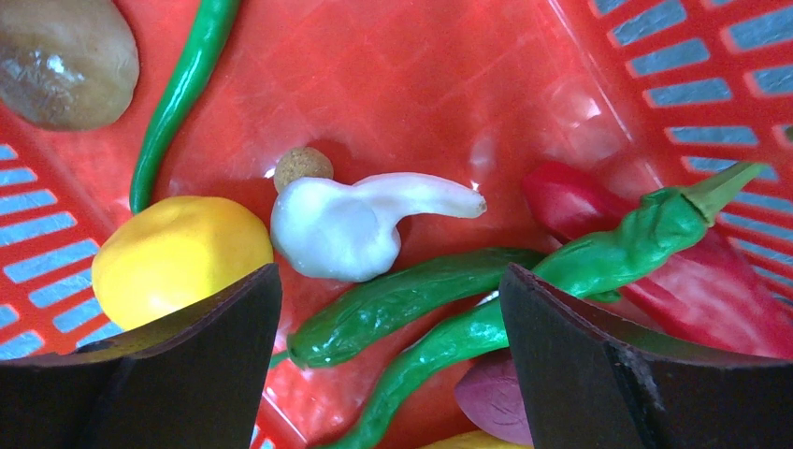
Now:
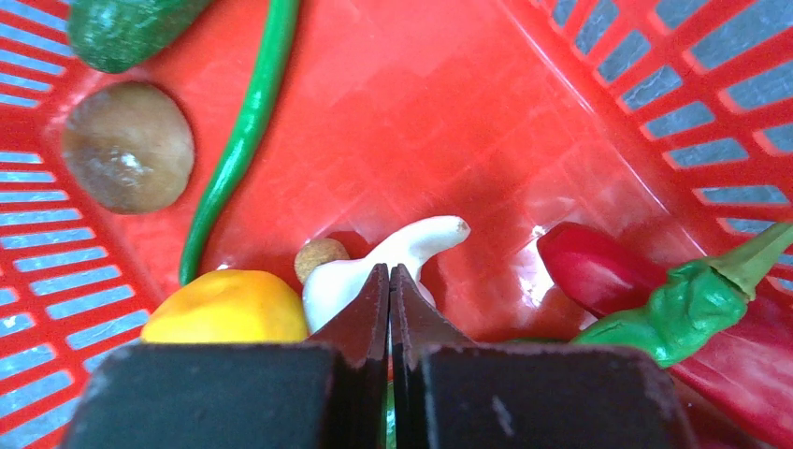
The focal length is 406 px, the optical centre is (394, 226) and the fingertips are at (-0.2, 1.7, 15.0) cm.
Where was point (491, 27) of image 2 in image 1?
out of view
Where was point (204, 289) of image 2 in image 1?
[156, 218]
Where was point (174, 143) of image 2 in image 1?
[114, 48]
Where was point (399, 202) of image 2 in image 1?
[378, 128]
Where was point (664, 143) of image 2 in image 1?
[648, 81]
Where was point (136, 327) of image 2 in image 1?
[83, 259]
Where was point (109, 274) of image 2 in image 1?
[41, 200]
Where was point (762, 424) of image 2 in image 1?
[696, 333]
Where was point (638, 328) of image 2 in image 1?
[608, 247]
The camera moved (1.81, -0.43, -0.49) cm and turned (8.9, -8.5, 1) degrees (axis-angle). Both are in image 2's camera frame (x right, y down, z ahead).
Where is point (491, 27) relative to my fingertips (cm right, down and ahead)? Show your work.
Same point in image 1: out of view, so can't triangulate
Estimated depth ≈ 18.2 cm
Right of the camera = (x - centre x) * depth / focal length = (491 - 394) * 18.2 / 406 = 4.3 cm
Down from the camera = (y - centre y) * depth / focal length = (27 - 226) * 18.2 / 406 = -8.9 cm
Offset = (right, down, depth) - fingertips = (4.3, -8.9, 18.2) - (-0.2, 1.7, 15.0) = (4.5, -10.6, 3.2) cm
Would closing now pinch that exact spot? no
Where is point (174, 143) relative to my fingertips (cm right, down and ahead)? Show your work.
Same point in image 1: (114, 48)
Lens distortion: small
Corrected for the turn = (114, 48) rotated by (-8.9, 8.5, -1) degrees = (204, 134)
Disparity in x = 204 - 174 = 30 px
Pixels from centre = 204 - 394 = -190 px
Depth = (focal length * move right - pixels from centre * move ahead) / disparity = (406 * 1.81 - (-190) * (-0.49)) / 30 = (734.86 - 93.1) / 30 = 641.76 / 30 = 21.4 cm
Right of the camera = (x - centre x) * depth / focal length = (174 - 394) * 21.4 / 406 = -11.6 cm
Down from the camera = (y - centre y) * depth / focal length = (143 - 226) * 21.4 / 406 = -4.4 cm
Offset = (right, down, depth) - fingertips = (-11.6, -4.4, 21.4) - (-0.2, 1.7, 15.0) = (-11.4, -6.1, 6.4) cm
Would closing now pinch that exact spot? no
